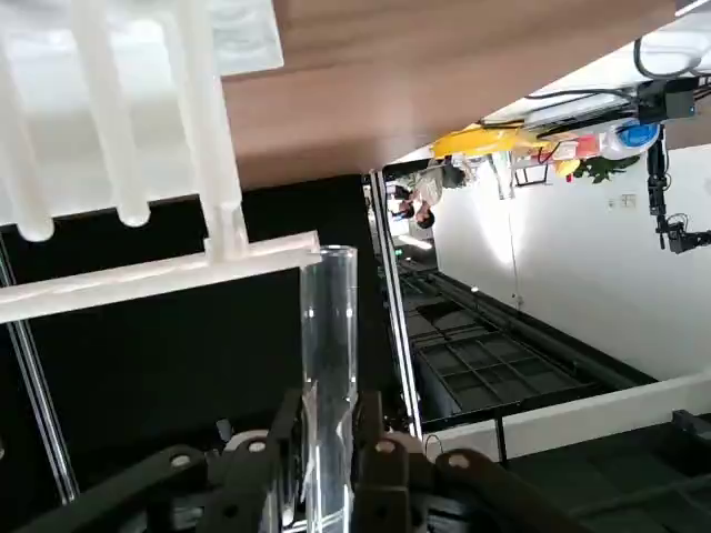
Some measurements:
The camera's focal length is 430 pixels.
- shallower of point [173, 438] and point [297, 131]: point [297, 131]
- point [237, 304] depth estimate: 1395mm
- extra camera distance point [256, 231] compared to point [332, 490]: 1240mm
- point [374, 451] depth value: 107mm
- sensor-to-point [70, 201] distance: 166mm
